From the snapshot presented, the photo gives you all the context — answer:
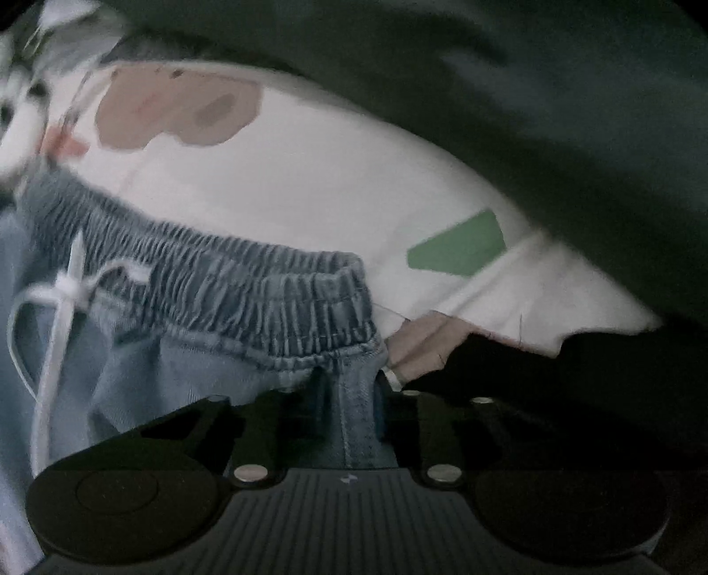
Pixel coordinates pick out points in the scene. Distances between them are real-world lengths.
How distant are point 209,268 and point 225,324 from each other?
0.101 ft

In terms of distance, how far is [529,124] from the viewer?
11.4cm

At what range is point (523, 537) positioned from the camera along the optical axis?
1.53 inches

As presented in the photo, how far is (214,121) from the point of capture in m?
0.196

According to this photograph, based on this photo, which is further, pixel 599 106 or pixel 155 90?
pixel 155 90

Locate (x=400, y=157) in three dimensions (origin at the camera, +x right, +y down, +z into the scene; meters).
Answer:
(0.029, -0.086, 0.186)

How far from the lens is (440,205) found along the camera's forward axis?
18.0 centimetres

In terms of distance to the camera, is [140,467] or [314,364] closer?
[140,467]

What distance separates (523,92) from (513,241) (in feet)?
0.280

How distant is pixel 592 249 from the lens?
13.5cm

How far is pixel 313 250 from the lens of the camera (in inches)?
6.96

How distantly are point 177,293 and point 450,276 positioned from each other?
140 millimetres

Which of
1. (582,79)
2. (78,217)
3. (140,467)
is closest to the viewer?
(140,467)

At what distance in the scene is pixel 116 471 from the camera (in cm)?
4.8

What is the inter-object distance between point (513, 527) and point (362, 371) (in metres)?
0.094

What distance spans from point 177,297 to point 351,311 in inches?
3.40

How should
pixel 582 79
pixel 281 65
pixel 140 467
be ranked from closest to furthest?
pixel 140 467 → pixel 582 79 → pixel 281 65

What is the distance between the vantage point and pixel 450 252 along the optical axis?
0.173 metres

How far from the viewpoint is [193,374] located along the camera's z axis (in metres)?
0.134

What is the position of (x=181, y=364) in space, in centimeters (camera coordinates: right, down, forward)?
(-7.9, 3.0, 13.6)

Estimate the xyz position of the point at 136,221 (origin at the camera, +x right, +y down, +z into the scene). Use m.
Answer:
(-0.129, -0.046, 0.163)

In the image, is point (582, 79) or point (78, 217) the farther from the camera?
point (78, 217)

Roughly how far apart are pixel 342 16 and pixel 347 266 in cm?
13.7
